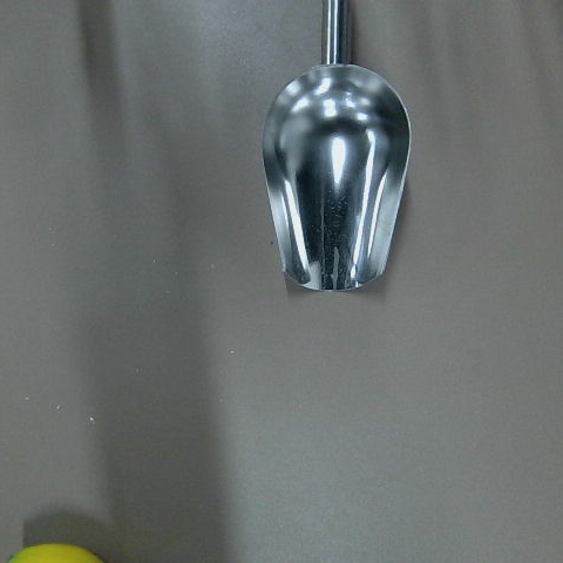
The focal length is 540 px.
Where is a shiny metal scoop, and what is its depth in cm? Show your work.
Pixel: (338, 123)
Edge pixels: (263, 144), (408, 144)
Span in pixels = 408 − 263 = 145 px
Actual span ≈ 9.5 cm
Distance = focal length × actual span / span in pixels = 540 × 9.5 / 145 = 35.4 cm
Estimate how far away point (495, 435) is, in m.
0.375
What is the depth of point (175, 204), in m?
0.398
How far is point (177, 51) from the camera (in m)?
0.403
